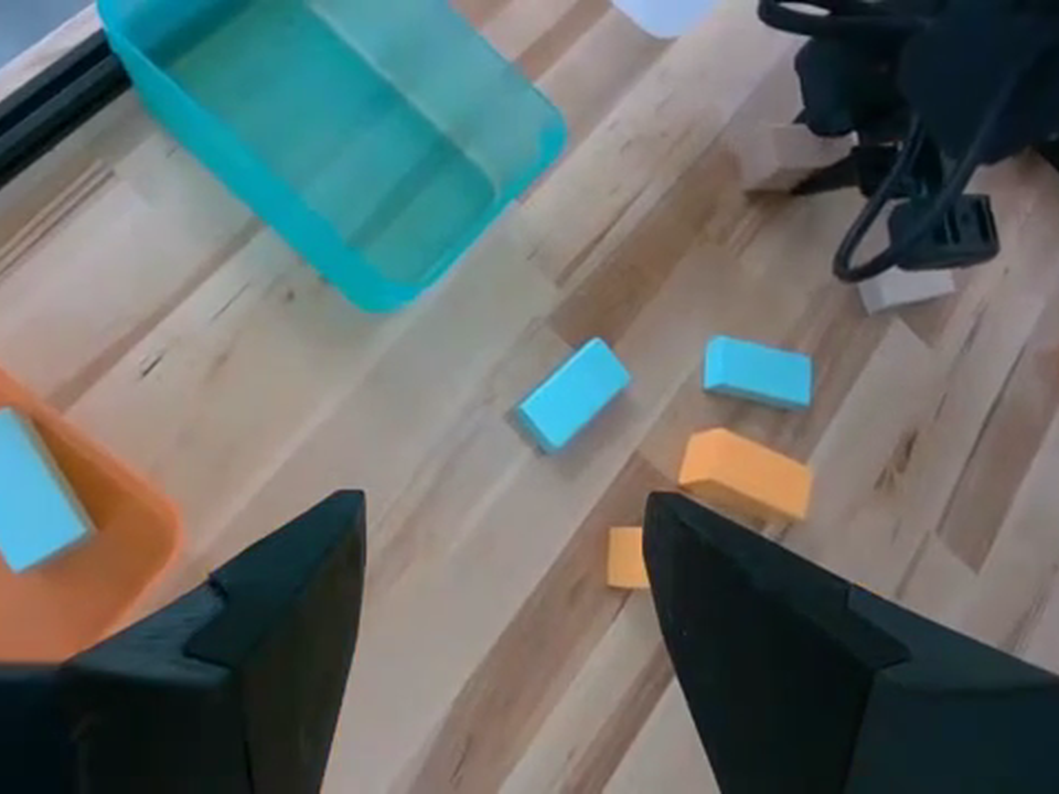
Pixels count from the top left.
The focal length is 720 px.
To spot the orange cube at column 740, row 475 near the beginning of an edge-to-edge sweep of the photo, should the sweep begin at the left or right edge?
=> Right
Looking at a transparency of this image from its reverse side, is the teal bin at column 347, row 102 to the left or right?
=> Right
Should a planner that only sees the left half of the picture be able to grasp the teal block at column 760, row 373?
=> No
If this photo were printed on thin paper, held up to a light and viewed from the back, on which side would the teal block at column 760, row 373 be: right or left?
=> Left
